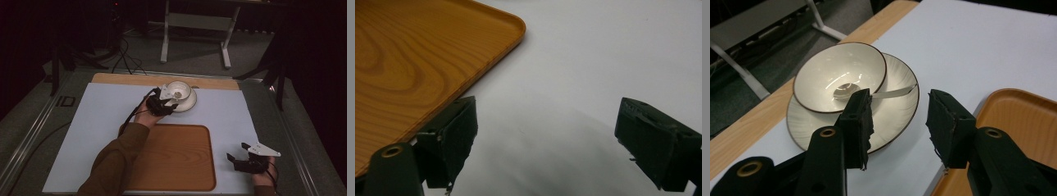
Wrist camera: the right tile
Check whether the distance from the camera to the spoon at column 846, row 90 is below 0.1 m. Nope
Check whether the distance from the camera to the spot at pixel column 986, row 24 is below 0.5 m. Yep
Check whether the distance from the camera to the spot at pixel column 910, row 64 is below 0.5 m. Yep
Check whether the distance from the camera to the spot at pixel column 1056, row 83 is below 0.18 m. Nope
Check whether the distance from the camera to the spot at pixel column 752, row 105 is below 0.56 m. Nope
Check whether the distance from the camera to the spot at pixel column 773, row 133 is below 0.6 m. Yep
